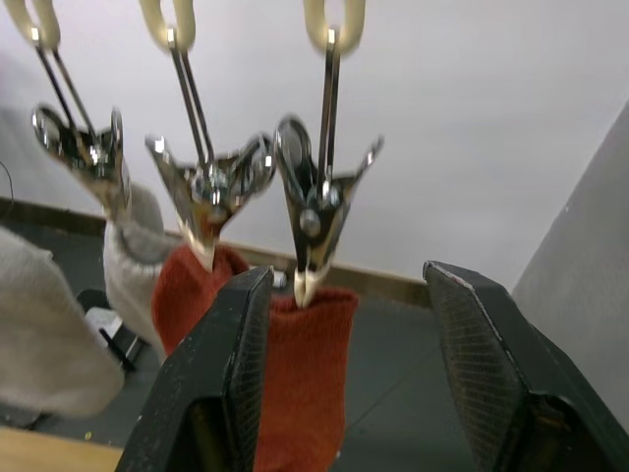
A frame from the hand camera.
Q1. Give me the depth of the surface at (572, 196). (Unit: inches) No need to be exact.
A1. In camera coordinates, the surface at (572, 196) has a depth of 31 in.

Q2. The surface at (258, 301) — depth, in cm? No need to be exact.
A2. Relative to the camera, the surface at (258, 301) sits at a depth of 8 cm.

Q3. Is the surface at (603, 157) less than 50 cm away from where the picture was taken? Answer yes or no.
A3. No

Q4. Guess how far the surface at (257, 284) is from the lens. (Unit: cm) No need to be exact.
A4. The camera sees the surface at (257, 284) at a depth of 9 cm.

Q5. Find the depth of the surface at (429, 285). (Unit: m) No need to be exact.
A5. Relative to the camera, the surface at (429, 285) sits at a depth of 0.10 m.

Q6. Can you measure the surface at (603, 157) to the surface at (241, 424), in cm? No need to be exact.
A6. In the real scene, the surface at (603, 157) and the surface at (241, 424) are separated by 86 cm, point to point.

